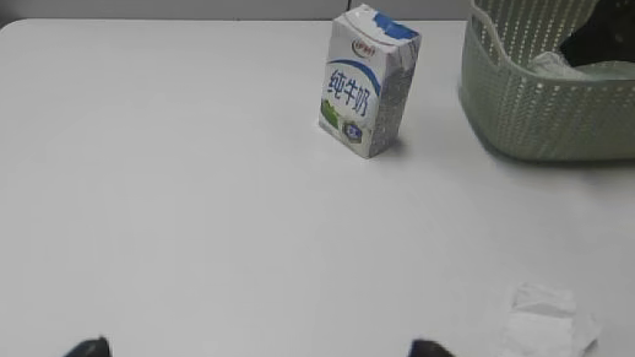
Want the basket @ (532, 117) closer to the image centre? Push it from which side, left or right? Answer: Right
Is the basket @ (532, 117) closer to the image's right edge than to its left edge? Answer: Yes
